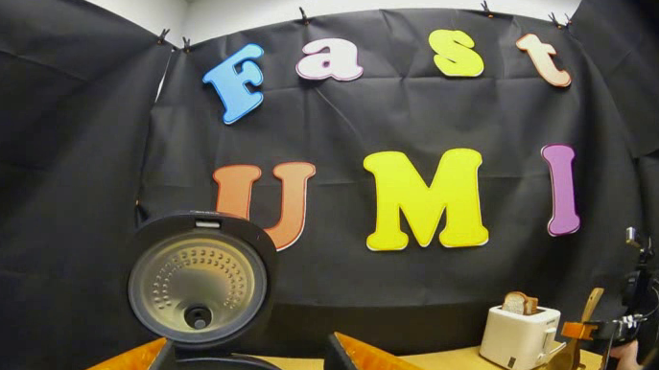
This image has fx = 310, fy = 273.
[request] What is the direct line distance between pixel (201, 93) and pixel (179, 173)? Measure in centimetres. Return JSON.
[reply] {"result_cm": 40.1}
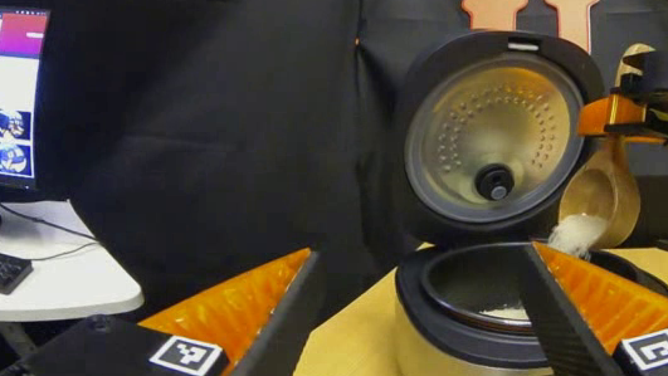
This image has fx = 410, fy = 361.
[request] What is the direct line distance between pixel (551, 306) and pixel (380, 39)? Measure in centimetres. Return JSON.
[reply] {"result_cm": 95.4}
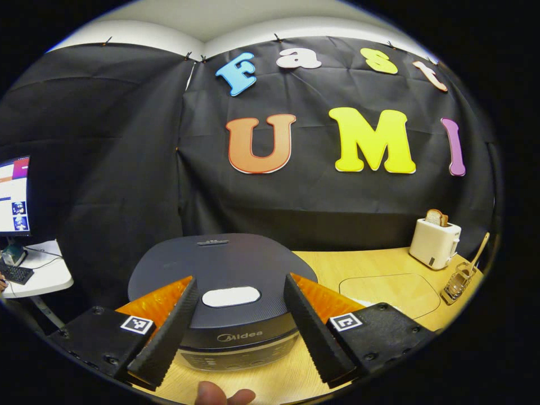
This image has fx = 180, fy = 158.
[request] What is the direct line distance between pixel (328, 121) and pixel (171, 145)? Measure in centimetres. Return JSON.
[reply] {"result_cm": 78.8}
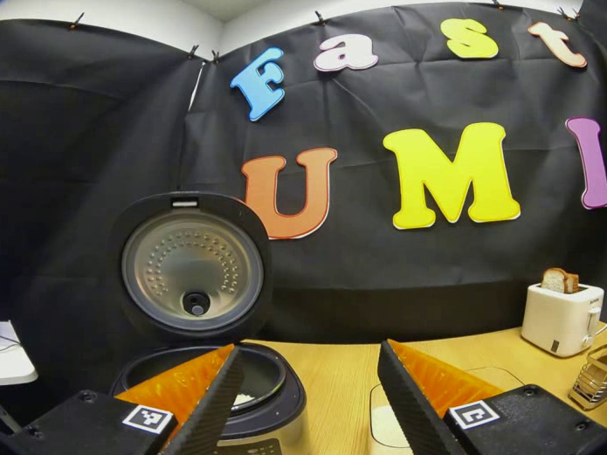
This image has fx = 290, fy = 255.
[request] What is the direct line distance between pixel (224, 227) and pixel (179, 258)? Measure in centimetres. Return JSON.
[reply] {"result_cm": 8.2}
